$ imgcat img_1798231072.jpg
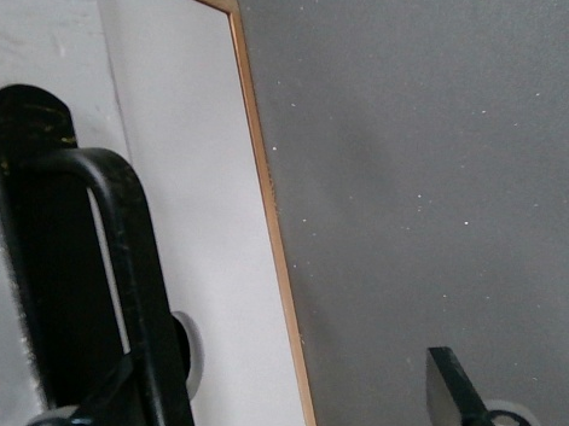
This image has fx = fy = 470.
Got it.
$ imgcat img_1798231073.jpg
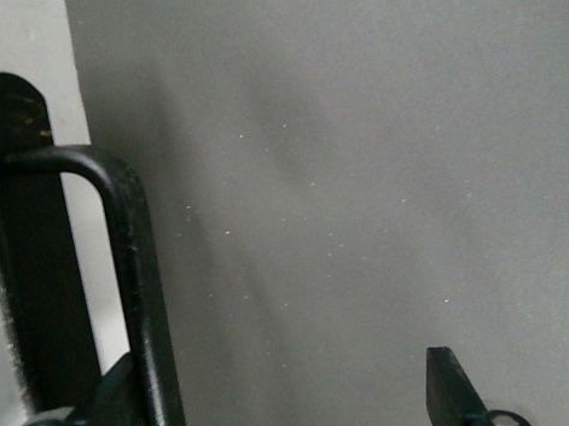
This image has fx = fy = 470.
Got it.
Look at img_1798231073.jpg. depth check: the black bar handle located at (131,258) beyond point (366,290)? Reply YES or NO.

NO

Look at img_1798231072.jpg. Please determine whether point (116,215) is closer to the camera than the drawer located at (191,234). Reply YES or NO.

YES

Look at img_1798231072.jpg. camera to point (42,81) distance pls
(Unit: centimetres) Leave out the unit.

15.4

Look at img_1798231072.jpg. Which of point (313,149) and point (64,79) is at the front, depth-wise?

point (64,79)

